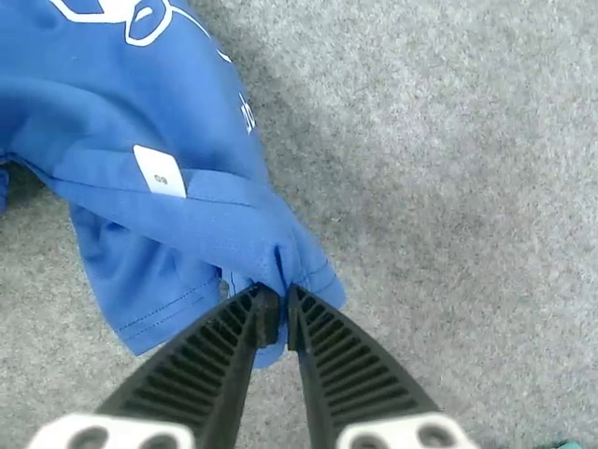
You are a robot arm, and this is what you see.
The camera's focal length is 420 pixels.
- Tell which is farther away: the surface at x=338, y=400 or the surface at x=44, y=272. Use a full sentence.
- Of the pair the surface at x=338, y=400 and the surface at x=44, y=272, the one farther out is the surface at x=44, y=272.
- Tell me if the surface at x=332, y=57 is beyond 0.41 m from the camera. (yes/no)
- no
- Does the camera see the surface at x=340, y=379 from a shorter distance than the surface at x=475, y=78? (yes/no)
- yes
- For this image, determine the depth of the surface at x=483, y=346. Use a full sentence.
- The surface at x=483, y=346 has a depth from the camera of 0.315 m.
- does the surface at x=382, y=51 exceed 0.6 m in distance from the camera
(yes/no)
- no
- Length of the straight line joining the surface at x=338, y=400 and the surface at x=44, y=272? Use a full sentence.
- A string stretched from the surface at x=338, y=400 to the surface at x=44, y=272 would measure 0.226 m.
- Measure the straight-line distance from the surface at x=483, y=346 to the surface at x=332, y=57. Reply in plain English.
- Straight-line distance, the surface at x=483, y=346 to the surface at x=332, y=57: 0.232 m.
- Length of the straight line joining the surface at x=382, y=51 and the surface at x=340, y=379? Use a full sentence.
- Between the surface at x=382, y=51 and the surface at x=340, y=379, the distance is 0.231 m.
